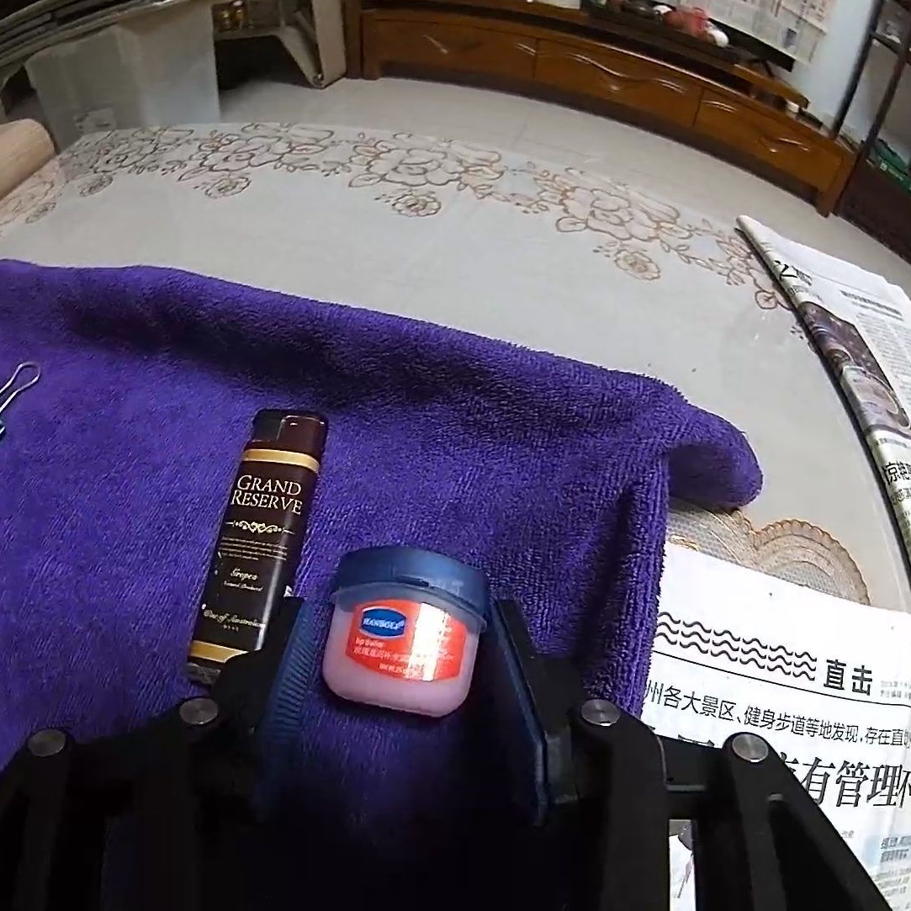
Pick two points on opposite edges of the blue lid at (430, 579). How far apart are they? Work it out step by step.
Actual size ~ 3.5 cm
Opposite edges: (339, 563), (487, 589)
Size in pixels = sqrt((487 - 339)**2 + (589 - 563)**2) = 150 px
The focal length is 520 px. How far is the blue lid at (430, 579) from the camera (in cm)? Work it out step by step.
Distance = focal length * actual size / size in pixels = 520 * 3.5 / 150 = 12.1 cm
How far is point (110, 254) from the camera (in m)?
0.22
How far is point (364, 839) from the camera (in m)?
0.10
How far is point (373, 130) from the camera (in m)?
0.28
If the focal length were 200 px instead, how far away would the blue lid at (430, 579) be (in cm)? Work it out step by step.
Distance = focal length * actual size / size in pixels = 200 * 3.5 / 150 = 4.7 cm
